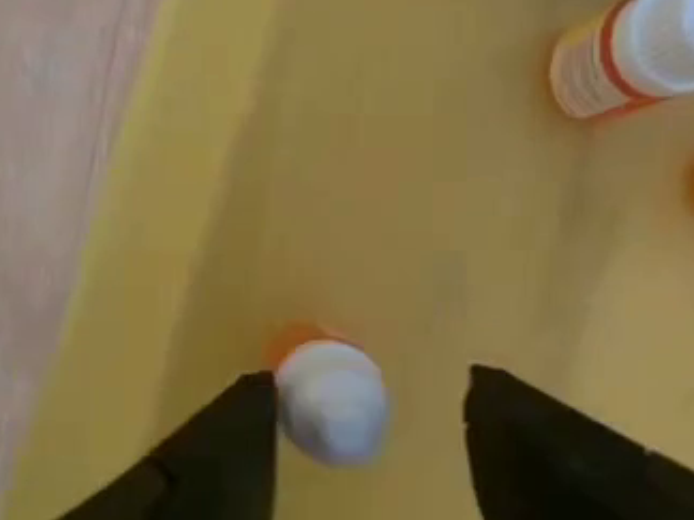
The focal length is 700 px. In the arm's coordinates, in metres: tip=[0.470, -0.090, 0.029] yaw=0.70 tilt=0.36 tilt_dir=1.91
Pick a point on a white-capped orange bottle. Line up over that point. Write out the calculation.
White-capped orange bottle: at (328, 399)
Where the gripper would land: (365, 386)
Gap right in the image ≈ -0.007 m
Gap up in the image ≈ -0.001 m
Image right, in the arm's axes = (cos(yaw), sin(yaw)) = (cos(0.70), sin(0.70)) = (0.765, 0.644)
Image up, in the arm's axes = (-sin(yaw), cos(yaw)) = (-0.644, 0.765)
Move = gap right * image right + gap up * image up = -0.007 * (0.765, 0.644) + (-0.001) * (-0.644, 0.765) = (-0.005, -0.005) m
Goal = tip + move = (0.470, -0.090) + (-0.005, -0.005) = (0.465, -0.095) m
Distance to move = sqrt((-0.005)^2 + (-0.005)^2) = 0.007 m
Already lined up (within 0.02 m)? 0.007 < 0.02, so yes
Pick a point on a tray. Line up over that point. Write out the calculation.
Tray: at (510, 153)
Where the gripper would land: (365, 386)
Gap right in the image ≈ 0.036 m
Gap up in the image ≈ 0.041 m
Image right, in the arm's axes = (cos(yaw), sin(yaw)) = (cos(0.70), sin(0.70)) = (0.765, 0.644)
Image up, in the arm's axes = (-sin(yaw), cos(yaw)) = (-0.644, 0.765)
Move = gap right * image right + gap up * image up = 0.036 * (0.765, 0.644) + 0.041 * (-0.644, 0.765) = (0.001, 0.055) m
Goal = tip + move = (0.470, -0.090) + (0.001, 0.055) = (0.471, -0.035) m
Distance to move = sqrt(0.001^2 + 0.055^2) = 0.055 m
Already lined up (within 0.02 m)? 0.055 >= 0.02, so no
